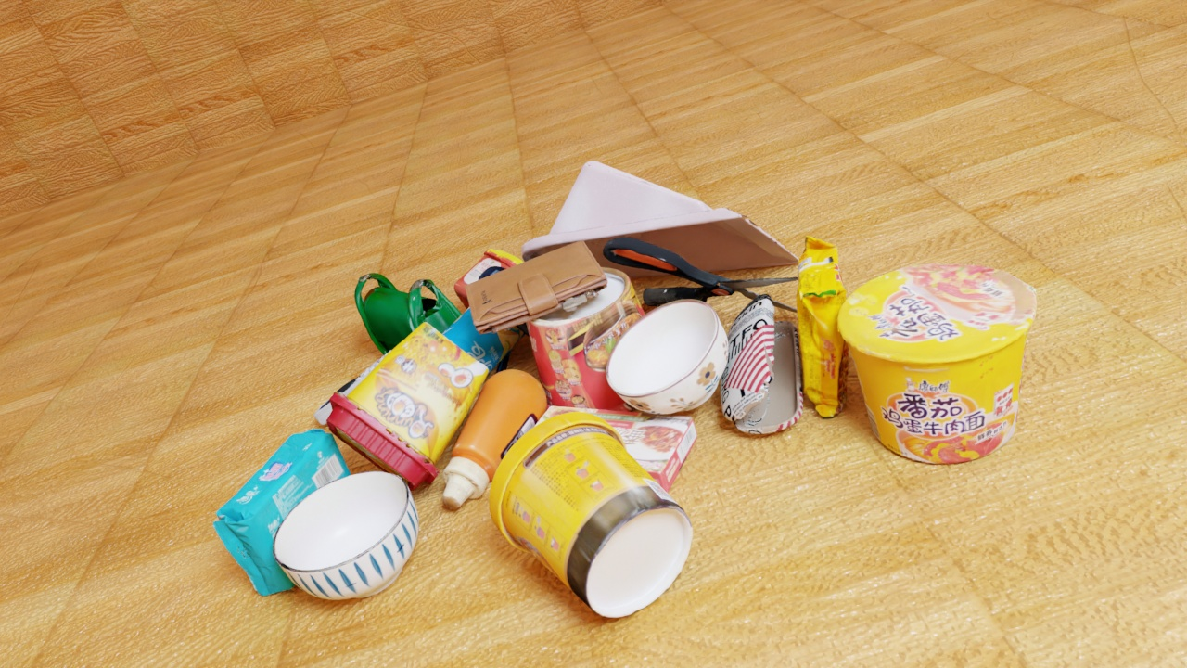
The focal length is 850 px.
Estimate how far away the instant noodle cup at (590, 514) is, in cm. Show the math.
Endpoints: (516, 441), (666, 590)
Physical size ≈ 15.5 cm
Apparent size = √((666 − 516)² + (590 − 441)²) = 211 px
Distance from the camera = focal length × physical size ÷ apparent size = 850 × 15.5 ÷ 211 = 62.4 cm
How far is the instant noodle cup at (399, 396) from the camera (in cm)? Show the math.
Endpoints: (451, 340), (368, 459)
Physical size ≈ 13.4 cm
Apparent size = √((451 − 368)² + (459 − 340)²) = 145 px
Distance from the camera = focal length × physical size ÷ apparent size = 850 × 13.4 ÷ 145 = 78.6 cm
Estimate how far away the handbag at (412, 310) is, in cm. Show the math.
Endpoints: (368, 334), (452, 302)
Physical size ≈ 10.6 cm
Apparent size = √((452 − 368)² + (334 − 302)²) = 90 px
Distance from the camera = focal length × physical size ÷ apparent size = 850 × 10.6 ÷ 90 = 100.1 cm
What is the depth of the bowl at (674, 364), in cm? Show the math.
Endpoints: (608, 360), (727, 360)
Physical size ≈ 10.6 cm
Apparent size = 727 − 608 = 119 px
Distance from the camera = focal length × physical size ÷ apparent size = 850 × 10.6 ÷ 119 = 75.7 cm
